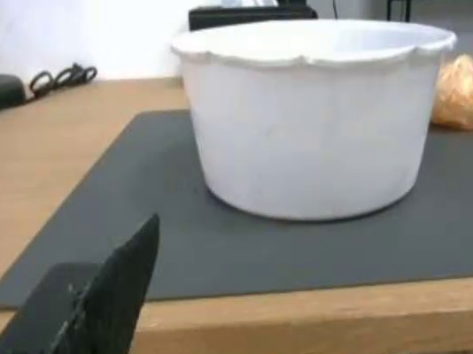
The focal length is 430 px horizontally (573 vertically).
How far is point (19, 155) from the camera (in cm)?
49.3
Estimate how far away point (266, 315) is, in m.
0.270
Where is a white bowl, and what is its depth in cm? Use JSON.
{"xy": [309, 110], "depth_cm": 29.5}
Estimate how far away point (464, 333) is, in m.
0.277
